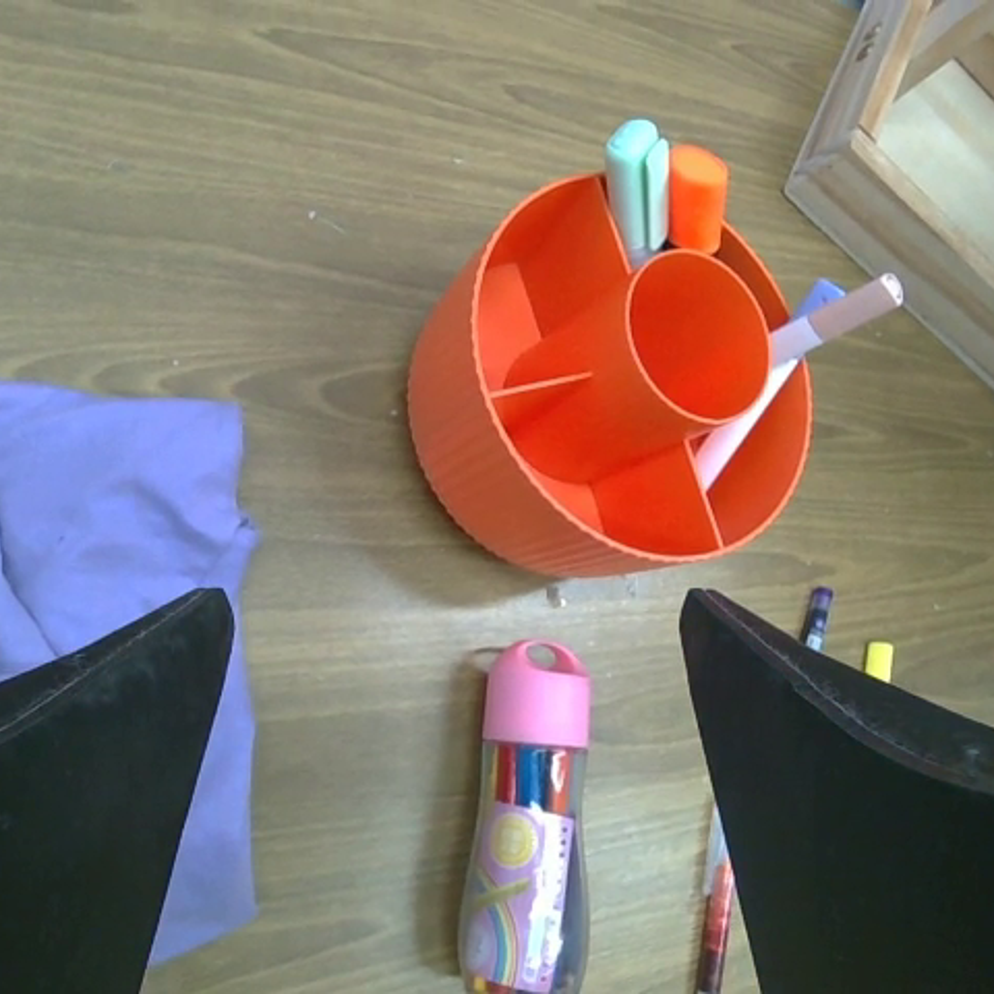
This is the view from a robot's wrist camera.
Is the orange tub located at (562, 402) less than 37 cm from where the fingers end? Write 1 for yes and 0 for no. 1
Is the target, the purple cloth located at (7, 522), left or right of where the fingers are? left
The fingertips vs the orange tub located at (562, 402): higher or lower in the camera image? lower
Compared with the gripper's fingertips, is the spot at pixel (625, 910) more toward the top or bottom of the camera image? bottom
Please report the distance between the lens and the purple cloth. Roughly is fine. 27 cm
